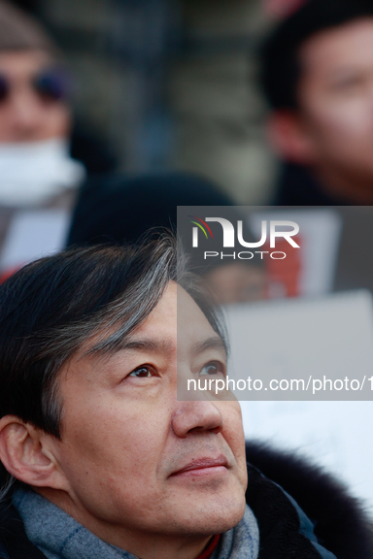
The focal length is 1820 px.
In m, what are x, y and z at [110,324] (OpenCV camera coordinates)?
(-0.13, 0.08, 3.07)

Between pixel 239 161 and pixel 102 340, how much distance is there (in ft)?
43.4

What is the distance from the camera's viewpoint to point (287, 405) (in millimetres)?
3929

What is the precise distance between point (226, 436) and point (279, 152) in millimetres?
4734

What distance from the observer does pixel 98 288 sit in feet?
10.3

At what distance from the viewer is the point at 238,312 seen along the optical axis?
4.14 metres

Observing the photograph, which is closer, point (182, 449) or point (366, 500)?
point (182, 449)

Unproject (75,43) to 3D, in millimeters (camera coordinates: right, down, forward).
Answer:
(-966, -2055, 15822)

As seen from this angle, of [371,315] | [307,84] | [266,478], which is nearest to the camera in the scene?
[266,478]

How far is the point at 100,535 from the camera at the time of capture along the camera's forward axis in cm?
318

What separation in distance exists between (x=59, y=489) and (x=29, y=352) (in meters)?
0.27

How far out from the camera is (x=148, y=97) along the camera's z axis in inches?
573

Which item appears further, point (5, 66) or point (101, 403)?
point (5, 66)

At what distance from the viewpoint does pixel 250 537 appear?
3.23 meters

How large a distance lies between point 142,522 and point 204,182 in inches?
95.2

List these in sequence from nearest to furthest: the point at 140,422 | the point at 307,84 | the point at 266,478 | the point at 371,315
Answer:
1. the point at 140,422
2. the point at 266,478
3. the point at 371,315
4. the point at 307,84

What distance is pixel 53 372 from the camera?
3.09 m

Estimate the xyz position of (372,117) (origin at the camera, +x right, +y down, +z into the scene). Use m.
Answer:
(0.70, -0.60, 6.81)

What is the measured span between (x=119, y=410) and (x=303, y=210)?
10.7ft

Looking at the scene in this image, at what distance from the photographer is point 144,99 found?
14.4 m

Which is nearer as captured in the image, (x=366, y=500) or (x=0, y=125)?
(x=366, y=500)

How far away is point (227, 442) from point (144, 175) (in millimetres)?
2270

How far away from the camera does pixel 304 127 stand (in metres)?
7.32
